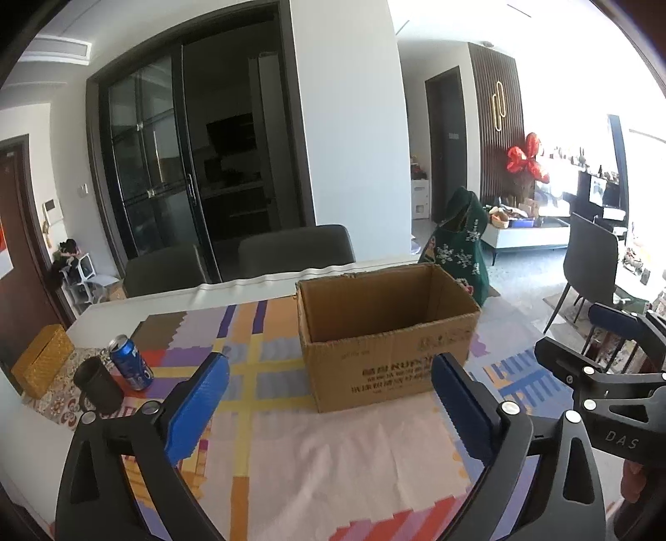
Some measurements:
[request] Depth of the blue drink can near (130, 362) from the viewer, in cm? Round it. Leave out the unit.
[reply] 36
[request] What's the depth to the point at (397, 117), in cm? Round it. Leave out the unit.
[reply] 122
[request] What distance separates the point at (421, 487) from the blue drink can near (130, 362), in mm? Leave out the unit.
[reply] 518
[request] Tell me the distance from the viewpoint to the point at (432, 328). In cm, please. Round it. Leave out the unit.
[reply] 28
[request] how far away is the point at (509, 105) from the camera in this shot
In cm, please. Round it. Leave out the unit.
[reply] 166
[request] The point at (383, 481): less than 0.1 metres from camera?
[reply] No.
